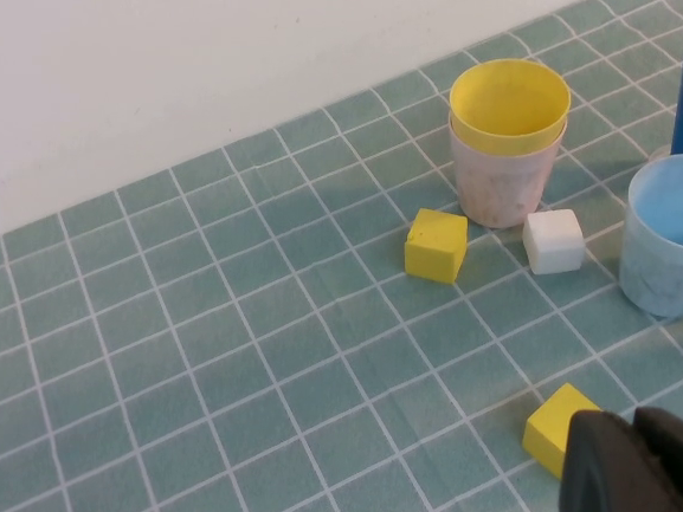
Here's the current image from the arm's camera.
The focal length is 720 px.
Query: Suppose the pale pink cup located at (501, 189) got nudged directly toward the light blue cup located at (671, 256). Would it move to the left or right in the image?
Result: Right.
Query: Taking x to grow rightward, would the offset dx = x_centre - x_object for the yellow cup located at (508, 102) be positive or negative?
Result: Negative.
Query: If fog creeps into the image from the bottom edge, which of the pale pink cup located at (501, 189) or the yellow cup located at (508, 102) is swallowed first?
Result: The pale pink cup.
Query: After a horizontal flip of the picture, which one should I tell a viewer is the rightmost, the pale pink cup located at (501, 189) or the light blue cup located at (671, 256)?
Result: The pale pink cup.
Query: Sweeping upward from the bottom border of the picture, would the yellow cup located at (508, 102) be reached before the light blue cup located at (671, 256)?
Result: No.
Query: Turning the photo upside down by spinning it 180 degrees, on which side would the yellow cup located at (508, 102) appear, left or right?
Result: Left.
